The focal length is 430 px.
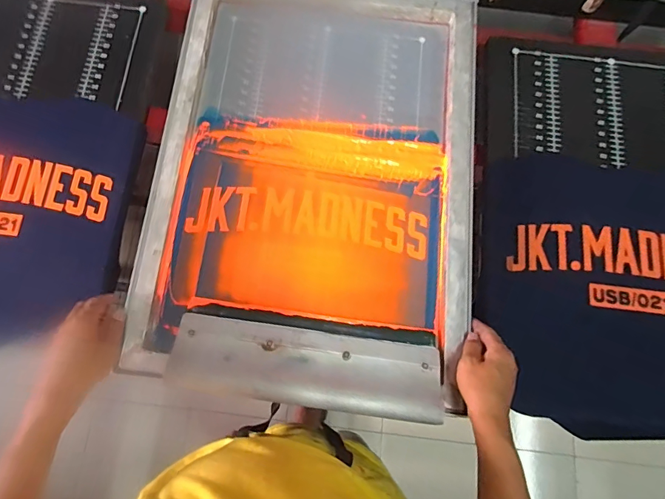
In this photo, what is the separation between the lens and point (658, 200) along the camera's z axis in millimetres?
700

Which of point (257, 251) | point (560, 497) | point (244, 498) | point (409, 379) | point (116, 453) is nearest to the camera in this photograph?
point (244, 498)

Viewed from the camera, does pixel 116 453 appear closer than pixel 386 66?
No

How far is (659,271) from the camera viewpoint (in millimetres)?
670

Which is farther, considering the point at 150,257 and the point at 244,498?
the point at 150,257

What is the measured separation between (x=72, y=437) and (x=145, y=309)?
89.7 cm

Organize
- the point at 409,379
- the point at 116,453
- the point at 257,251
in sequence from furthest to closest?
1. the point at 116,453
2. the point at 257,251
3. the point at 409,379

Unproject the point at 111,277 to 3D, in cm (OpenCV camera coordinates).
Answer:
(-33.2, 4.1, 62.1)

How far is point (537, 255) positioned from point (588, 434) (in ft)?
1.497

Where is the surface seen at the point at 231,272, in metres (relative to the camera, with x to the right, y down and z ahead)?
(-0.146, 0.032, 0.605)

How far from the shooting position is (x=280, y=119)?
68.6cm

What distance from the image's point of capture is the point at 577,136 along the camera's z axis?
72.5 centimetres

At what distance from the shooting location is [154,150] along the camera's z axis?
65.2 cm

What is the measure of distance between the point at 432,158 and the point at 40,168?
0.598m

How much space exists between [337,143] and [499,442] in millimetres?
460

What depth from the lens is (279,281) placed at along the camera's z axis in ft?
1.989

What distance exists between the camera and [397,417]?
0.529m

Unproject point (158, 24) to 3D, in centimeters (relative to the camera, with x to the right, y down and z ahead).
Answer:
(-29.1, -37.5, 70.9)

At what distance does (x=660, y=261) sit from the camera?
0.677 meters

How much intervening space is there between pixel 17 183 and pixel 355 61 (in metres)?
0.562

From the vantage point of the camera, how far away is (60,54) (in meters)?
0.683

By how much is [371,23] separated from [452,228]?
15.09 inches
